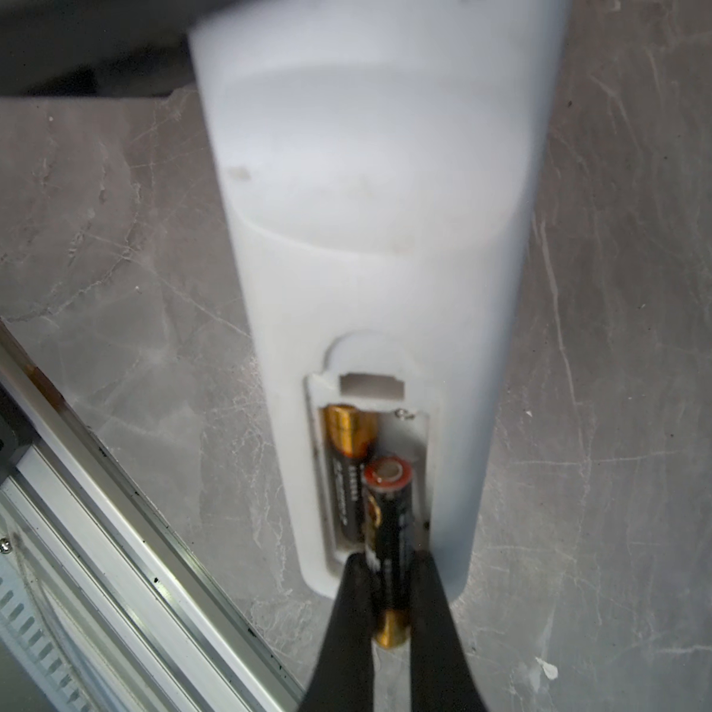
Prompt: How big is the battery at [388, 470] along its longest side, in centimeters? Answer in a sentence.
Response: Measured along its longest side, the battery at [388, 470] is about 4.1 centimeters.

Prompt: The battery at [388, 470] is how far from the camera, in centimeters? Answer in a sentence.
Response: The camera is separated from the battery at [388, 470] by 8.1 centimeters.

